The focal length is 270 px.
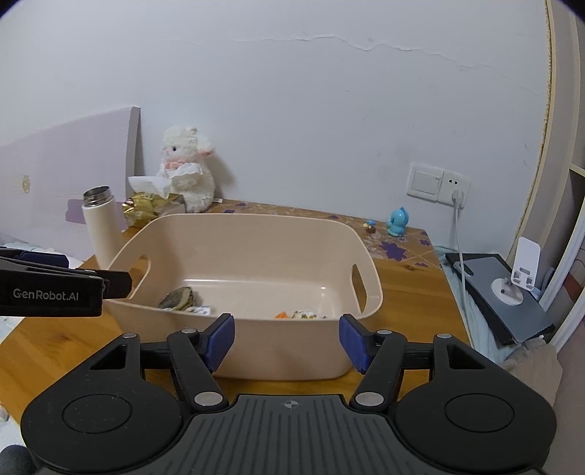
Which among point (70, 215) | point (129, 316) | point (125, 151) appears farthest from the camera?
point (70, 215)

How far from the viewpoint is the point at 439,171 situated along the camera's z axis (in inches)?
23.51

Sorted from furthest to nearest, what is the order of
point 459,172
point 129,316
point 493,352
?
point 459,172
point 493,352
point 129,316

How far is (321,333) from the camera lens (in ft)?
0.763

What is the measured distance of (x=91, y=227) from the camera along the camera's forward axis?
384 millimetres

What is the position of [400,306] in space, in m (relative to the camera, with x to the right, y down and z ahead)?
(0.181, 0.079, 0.420)

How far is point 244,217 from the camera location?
389 mm

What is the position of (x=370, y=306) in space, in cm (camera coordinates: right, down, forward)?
(7.9, 4.8, 25.8)

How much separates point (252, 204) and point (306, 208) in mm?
146

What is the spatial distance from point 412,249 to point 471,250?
27.6cm

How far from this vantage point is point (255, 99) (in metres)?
0.599

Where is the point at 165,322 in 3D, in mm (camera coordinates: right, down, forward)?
(-112, 57, 222)

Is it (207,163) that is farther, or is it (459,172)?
(207,163)

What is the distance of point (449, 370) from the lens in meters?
0.064

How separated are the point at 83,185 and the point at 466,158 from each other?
46.42 inches

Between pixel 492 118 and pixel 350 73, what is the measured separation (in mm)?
383

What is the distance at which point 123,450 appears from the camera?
36 mm

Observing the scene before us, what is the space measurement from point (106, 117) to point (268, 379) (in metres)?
0.877

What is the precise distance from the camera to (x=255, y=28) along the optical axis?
494mm

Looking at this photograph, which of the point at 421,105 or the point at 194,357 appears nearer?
the point at 194,357

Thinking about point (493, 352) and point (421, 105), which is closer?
point (493, 352)

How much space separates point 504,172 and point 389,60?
1.386 ft

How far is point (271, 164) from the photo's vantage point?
26.96 inches
